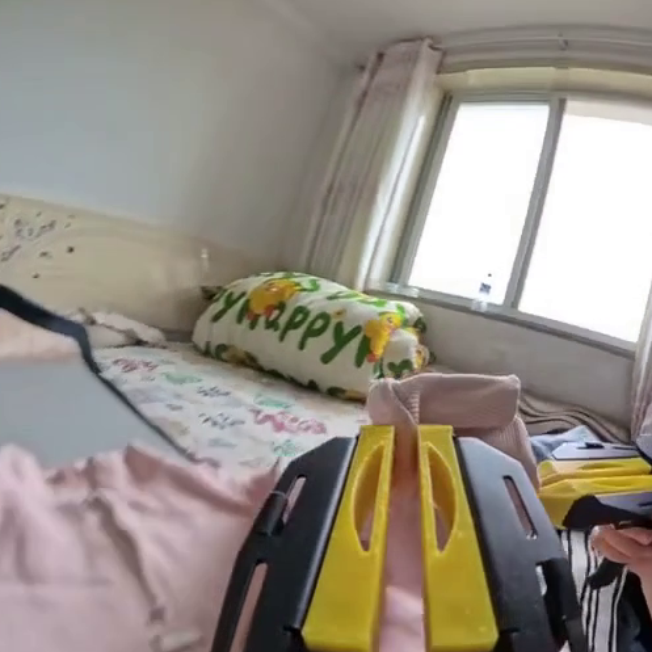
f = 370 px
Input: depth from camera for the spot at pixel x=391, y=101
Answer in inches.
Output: approx. 84.9 in
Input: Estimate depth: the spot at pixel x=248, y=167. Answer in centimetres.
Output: approx. 234.7 cm
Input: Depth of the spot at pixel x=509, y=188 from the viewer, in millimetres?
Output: approx. 1880 mm
